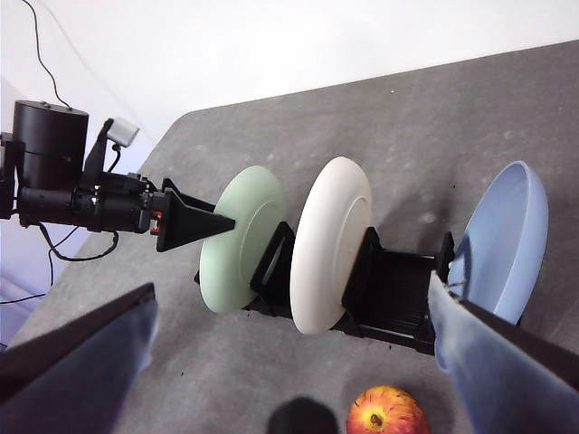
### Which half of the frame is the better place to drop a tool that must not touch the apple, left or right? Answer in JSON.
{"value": "left"}

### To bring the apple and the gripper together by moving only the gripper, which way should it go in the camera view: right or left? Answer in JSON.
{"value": "right"}

